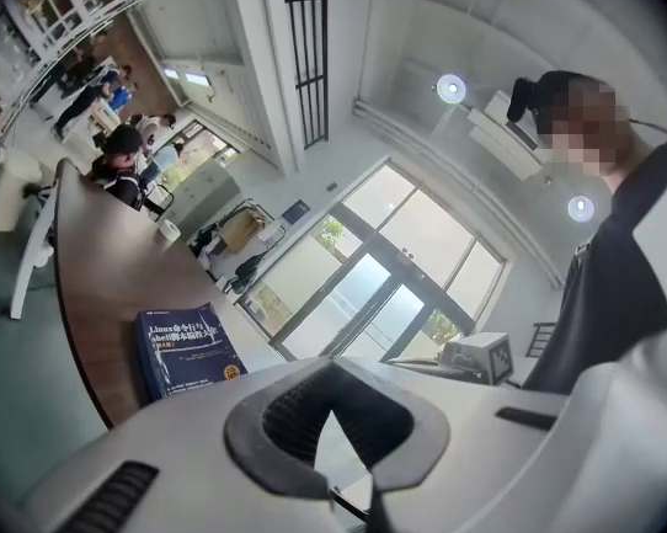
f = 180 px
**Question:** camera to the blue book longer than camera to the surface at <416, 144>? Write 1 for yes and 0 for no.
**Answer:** 0

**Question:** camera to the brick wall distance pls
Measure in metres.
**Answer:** No brick wall in view, so I can't say.

